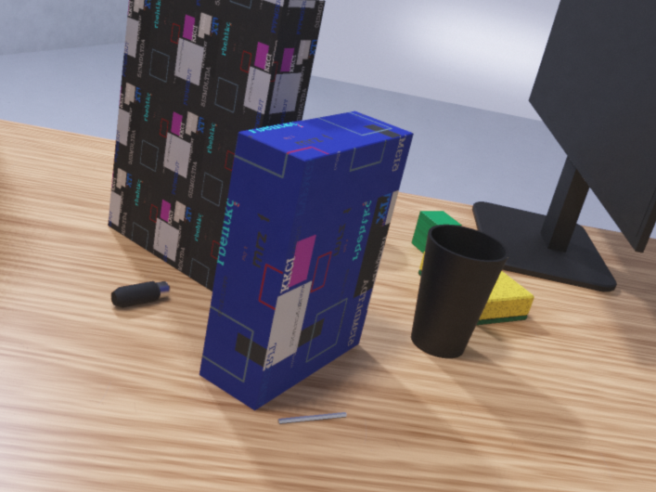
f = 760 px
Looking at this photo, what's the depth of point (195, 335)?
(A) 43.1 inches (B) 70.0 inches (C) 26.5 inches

(C)

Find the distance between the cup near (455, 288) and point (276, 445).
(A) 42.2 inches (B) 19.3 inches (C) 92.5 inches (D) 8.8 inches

(D)

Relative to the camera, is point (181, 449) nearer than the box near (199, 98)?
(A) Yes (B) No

(A)

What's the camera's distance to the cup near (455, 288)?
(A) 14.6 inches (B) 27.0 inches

(B)

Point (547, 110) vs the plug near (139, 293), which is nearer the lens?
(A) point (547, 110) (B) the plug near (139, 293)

(B)

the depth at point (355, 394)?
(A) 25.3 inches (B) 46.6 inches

(A)

